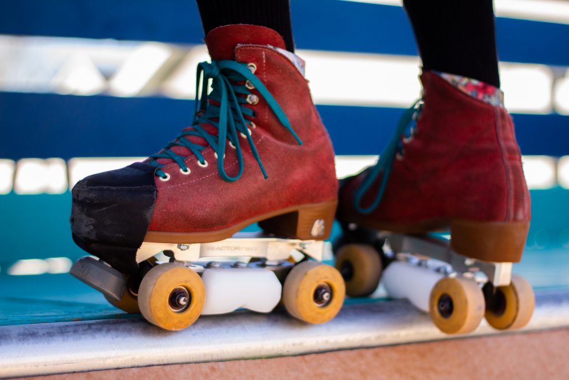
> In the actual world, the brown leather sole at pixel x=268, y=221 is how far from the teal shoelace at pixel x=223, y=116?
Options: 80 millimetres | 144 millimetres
144 millimetres
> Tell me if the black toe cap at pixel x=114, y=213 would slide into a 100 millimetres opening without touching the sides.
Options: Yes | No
Yes
